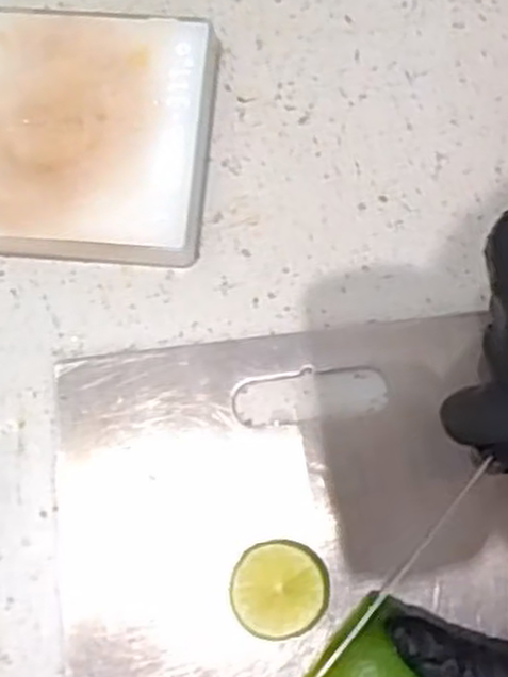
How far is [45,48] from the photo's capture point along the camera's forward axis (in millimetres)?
405

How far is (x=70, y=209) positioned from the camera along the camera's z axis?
1.271 ft

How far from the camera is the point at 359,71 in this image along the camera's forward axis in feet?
1.39

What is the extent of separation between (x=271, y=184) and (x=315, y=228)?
0.03 metres

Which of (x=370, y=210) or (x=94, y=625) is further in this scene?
(x=370, y=210)

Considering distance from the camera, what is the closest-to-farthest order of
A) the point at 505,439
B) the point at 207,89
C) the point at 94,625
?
the point at 505,439 → the point at 94,625 → the point at 207,89

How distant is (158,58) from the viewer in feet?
1.32

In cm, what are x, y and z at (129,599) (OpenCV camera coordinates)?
(-5.2, 10.8, 37.1)

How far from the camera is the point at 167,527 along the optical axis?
37.9 cm

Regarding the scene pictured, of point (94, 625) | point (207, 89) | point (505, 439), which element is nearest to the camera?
point (505, 439)

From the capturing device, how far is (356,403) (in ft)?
1.27

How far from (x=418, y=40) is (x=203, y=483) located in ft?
0.80

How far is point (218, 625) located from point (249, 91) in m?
0.25

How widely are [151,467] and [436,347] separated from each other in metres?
0.14

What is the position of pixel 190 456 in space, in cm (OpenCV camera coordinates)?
(-2.8, 5.1, 38.5)

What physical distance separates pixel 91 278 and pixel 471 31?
0.757ft

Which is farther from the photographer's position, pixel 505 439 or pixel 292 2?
pixel 292 2

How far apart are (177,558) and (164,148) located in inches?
7.15

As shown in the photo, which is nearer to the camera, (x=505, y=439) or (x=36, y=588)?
(x=505, y=439)

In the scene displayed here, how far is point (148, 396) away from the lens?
39.0 centimetres

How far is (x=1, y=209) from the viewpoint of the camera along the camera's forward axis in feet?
1.27

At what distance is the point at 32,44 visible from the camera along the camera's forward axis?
1.332 ft

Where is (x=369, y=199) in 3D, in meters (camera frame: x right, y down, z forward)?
(0.056, -0.067, 0.408)
